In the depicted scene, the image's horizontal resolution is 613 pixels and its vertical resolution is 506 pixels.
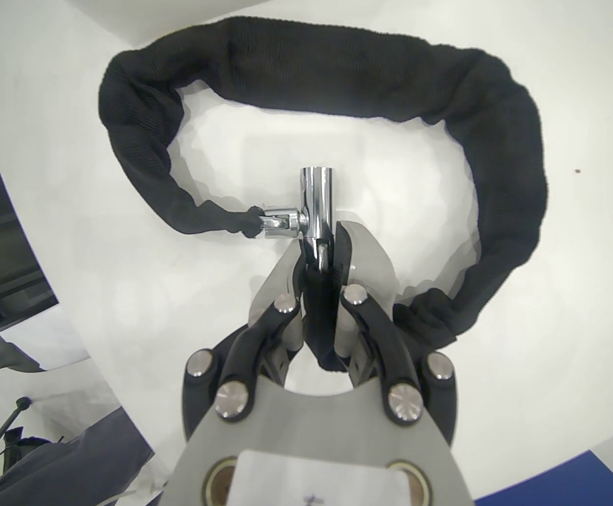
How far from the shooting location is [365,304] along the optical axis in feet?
0.27

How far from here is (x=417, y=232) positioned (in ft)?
0.41

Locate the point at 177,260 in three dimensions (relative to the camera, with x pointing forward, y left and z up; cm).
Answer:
(13.5, 7.5, -0.4)

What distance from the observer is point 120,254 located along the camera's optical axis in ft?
0.44

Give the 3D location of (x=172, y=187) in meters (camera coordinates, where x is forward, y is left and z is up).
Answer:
(0.110, 0.065, 0.032)

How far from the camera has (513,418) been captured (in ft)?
0.49

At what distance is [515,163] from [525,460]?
0.735 feet

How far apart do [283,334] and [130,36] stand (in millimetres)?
174

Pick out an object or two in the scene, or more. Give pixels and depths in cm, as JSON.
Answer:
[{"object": "sleeve", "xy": [336, 79], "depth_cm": 9.9}]

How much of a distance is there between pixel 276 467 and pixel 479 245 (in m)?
0.14

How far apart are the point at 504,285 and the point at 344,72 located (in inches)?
5.75

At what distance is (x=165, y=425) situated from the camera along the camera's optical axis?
16.0cm

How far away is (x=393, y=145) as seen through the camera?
11.7 centimetres

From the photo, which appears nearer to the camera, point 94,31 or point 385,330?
point 385,330

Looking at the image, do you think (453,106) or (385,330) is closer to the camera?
(385,330)

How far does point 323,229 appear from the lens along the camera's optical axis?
11.2 cm

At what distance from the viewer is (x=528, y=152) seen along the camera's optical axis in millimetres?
97

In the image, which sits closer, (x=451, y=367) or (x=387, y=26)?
(x=451, y=367)
